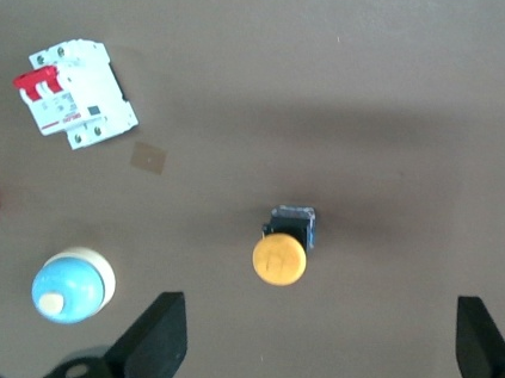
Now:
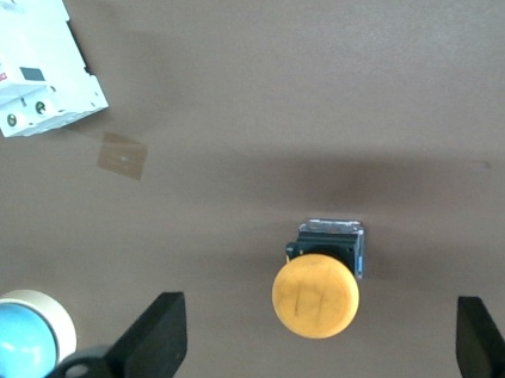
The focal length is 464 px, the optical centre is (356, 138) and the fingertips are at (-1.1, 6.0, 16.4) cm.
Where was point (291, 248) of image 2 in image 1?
[266, 227]
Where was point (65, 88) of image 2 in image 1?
[112, 116]
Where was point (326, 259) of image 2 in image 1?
[287, 237]
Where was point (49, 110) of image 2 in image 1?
[103, 132]
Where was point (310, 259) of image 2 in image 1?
[277, 236]
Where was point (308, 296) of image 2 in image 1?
[274, 260]
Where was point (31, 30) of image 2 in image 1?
[90, 77]
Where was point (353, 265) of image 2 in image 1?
[306, 239]
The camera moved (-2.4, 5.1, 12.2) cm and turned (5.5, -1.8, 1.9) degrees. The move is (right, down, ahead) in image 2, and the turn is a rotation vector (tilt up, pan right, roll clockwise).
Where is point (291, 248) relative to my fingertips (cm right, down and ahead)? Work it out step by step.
Same point in image 1: (266, 227)
Lens distortion: small
With the camera's turn undone = (266, 227) rotated by (-5.5, 1.8, -1.9) degrees = (283, 276)
Shift in y = 276 - 248 = 28 px
Pixels from centre = 276 - 138 = 138 px
Depth = (focal length * move down - pixels from centre * move ahead) / shift = (464 * 5.1 - 138 * 12.2) / 28 = (2366.4 - 1683.6) / 28 = 682.8 / 28 = 24.4 cm
Right of the camera = (x - centre x) * depth / focal length = (291 - 356) * 24.4 / 464 = -3.4 cm
Down from the camera = (y - centre y) * depth / focal length = (248 - 138) * 24.4 / 464 = 5.8 cm
From the fingertips = (right, down, depth) - fingertips = (-3.4, 5.8, 24.4) - (-1.1, 6.0, 16.4) = (-2.3, -0.2, 8.0) cm
Would the fingertips close on that exact spot? no
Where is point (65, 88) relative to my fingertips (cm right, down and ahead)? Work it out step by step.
Same point in image 1: (112, 116)
Lens distortion: small
With the camera's turn undone = (112, 116) rotated by (-5.5, 1.8, -1.9) degrees = (130, 168)
Shift in y = 168 - 88 = 80 px
Pixels from centre = 168 - 138 = 30 px
Depth = (focal length * move down - pixels from centre * move ahead) / shift = (464 * 5.1 - 30 * 12.2) / 80 = (2366.4 - 366) / 80 = 2000.4 / 80 = 25.0 cm
Right of the camera ≈ -15.9 cm
Down from the camera ≈ -2.7 cm
From the fingertips = (right, down, depth) - fingertips = (-15.9, -2.7, 25.0) - (-1.1, 6.0, 16.4) = (-14.8, -8.7, 8.6) cm
Would the fingertips close on that exact spot? no
